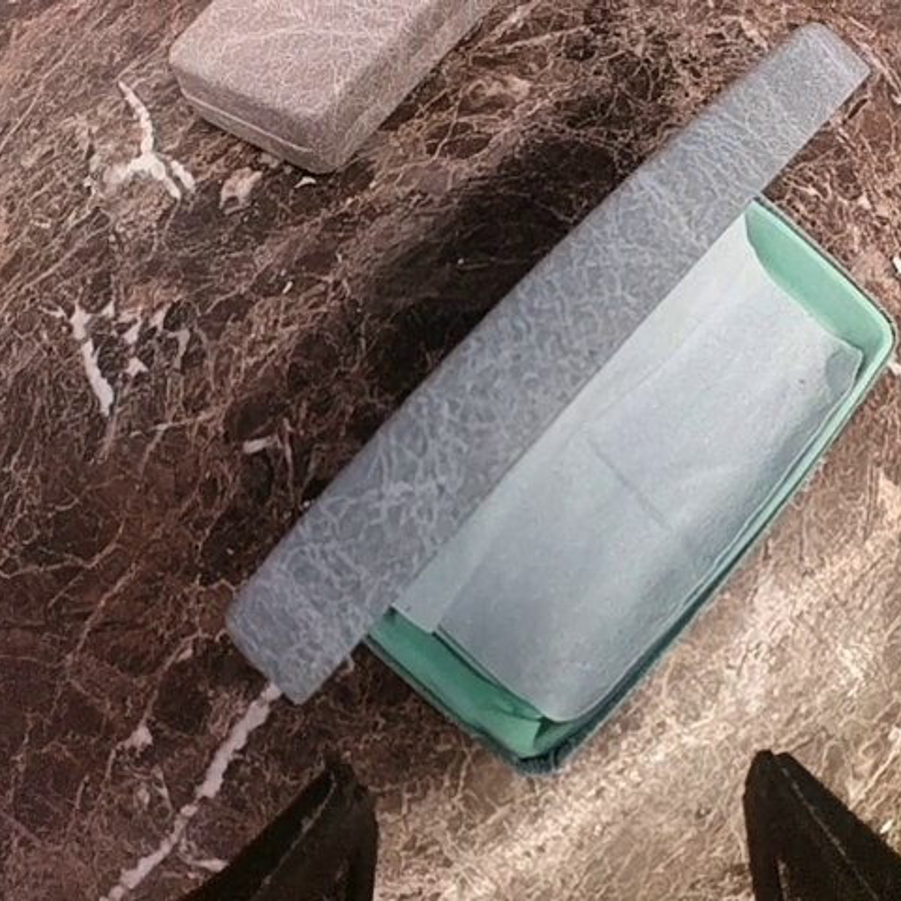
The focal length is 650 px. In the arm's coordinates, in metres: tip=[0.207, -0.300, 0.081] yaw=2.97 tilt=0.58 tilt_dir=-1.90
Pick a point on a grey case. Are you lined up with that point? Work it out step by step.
Grey case: at (410, 488)
Spot straight below the gripper: (534, 706)
Gap right in the picture ≈ -0.021 m
Gap up in the picture ≈ 0.047 m
Picture right, in the arm's axes = (cos(yaw), sin(yaw)) = (cos(2.97), sin(2.97)) = (-0.985, 0.171)
Picture up, in the arm's axes = (-sin(yaw), cos(yaw)) = (-0.171, -0.985)
Move = gap right × picture right + gap up × picture up = -0.021 × (-0.985, 0.171) + 0.047 × (-0.171, -0.985) = (0.013, -0.050) m
Goal = tip + move = (0.207, -0.300) + (0.013, -0.050) = (0.220, -0.350) m
Length of the move = √(0.013² + (-0.050)²) = 0.052 m
Lined up (within 0.02 m)? 0.052 ≥ 0.02, so no
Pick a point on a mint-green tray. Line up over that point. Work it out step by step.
Mint-green tray: at (532, 742)
Spot straight below the gripper: (534, 706)
Gap right in the picture ≈ -0.001 m
Gap up in the picture ≈ -0.009 m
Picture right, in the arm's axes = (cos(yaw), sin(yaw)) = (cos(2.97), sin(2.97)) = (-0.985, 0.171)
Picture up, in the arm's axes = (-sin(yaw), cos(yaw)) = (-0.171, -0.985)
Move = gap right × picture right + gap up × picture up = -0.001 × (-0.985, 0.171) + (-0.009) × (-0.171, -0.985) = (0.003, 0.009) m
Goal = tip + move = (0.207, -0.300) + (0.003, 0.009) = (0.210, -0.291) m
Length of the move = √(0.003² + 0.009²) = 0.009 m
Lined up before the move (within 0.02 m)? 0.009 < 0.02, so yes
